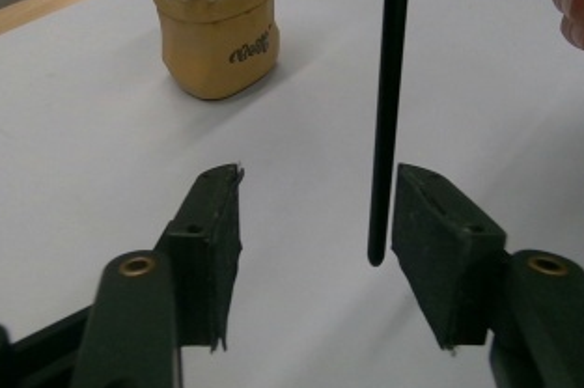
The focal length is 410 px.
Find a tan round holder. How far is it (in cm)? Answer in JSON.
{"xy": [219, 36], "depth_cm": 24.9}
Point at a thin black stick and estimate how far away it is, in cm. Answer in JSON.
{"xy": [396, 2], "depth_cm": 8.0}
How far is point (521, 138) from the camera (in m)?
0.250
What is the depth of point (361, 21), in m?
0.342
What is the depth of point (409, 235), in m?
0.093
